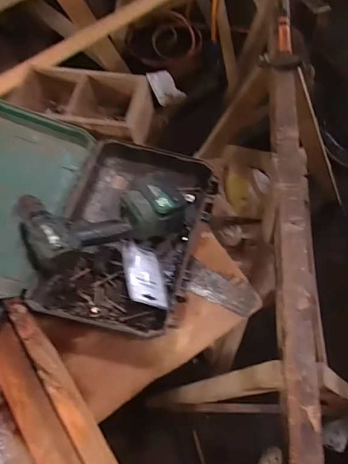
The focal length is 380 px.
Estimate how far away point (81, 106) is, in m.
0.810
